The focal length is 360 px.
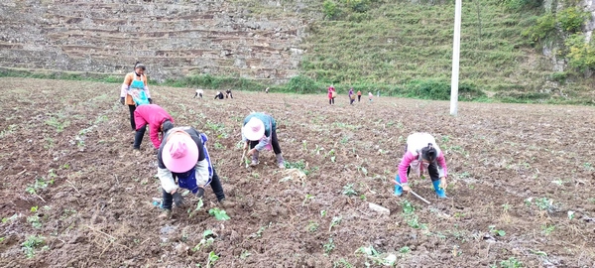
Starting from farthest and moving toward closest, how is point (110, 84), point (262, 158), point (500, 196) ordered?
1. point (110, 84)
2. point (262, 158)
3. point (500, 196)

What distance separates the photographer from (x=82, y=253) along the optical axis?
3.23m

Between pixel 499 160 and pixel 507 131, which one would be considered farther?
pixel 507 131

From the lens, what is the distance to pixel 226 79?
30812mm

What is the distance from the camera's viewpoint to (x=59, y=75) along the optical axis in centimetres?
2984

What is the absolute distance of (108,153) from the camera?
21.2ft

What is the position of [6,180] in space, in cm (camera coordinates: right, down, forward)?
(-402, 64, 494)

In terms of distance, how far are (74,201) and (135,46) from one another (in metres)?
35.1

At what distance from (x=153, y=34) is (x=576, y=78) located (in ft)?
124

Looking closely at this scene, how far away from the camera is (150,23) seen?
37781 mm

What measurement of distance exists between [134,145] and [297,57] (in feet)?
96.4

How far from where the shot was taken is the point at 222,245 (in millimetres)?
3447

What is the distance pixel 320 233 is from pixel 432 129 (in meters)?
7.58

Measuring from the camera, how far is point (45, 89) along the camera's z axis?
1759 centimetres

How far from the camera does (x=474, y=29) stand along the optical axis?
117ft

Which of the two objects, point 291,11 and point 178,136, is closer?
point 178,136

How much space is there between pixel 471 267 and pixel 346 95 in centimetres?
2599

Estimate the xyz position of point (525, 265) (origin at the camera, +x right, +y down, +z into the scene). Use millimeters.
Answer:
(2035, 1175, 3195)

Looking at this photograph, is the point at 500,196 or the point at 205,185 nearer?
the point at 205,185

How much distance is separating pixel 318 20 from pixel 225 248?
130 ft

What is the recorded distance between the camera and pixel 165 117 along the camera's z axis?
5.34 m

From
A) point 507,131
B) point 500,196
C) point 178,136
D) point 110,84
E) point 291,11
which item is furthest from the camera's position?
point 291,11

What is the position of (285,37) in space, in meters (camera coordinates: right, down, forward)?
(-1.27, -9.92, 36.66)
